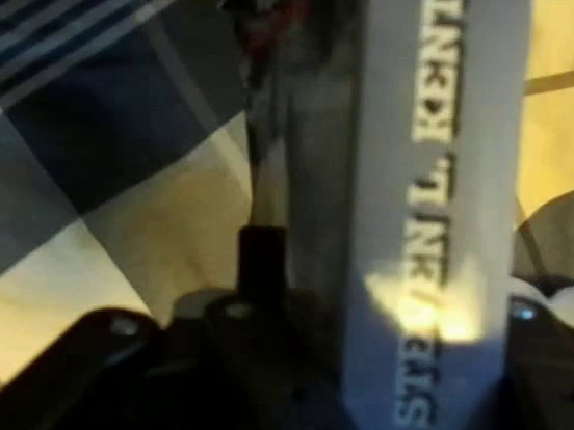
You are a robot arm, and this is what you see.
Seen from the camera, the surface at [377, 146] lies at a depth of ten centimetres.
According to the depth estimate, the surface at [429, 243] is ten centimetres from the camera.
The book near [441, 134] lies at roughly ten centimetres from the camera.
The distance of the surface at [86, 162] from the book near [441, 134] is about twenty-six centimetres.
